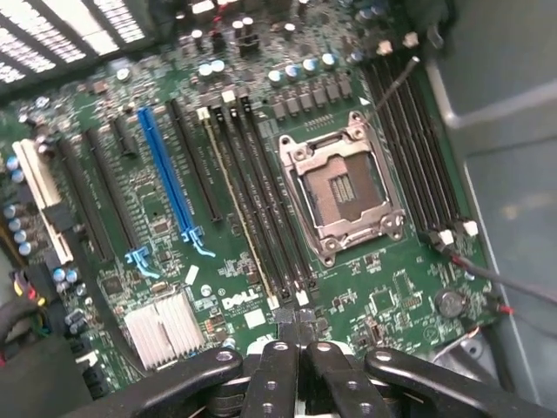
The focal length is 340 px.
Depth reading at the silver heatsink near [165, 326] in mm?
241 mm
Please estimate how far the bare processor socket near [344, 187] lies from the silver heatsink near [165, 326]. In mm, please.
163 mm
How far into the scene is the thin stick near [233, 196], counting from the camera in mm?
249 mm
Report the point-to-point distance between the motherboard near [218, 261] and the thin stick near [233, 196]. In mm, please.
49 mm
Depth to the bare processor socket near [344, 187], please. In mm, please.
256 mm
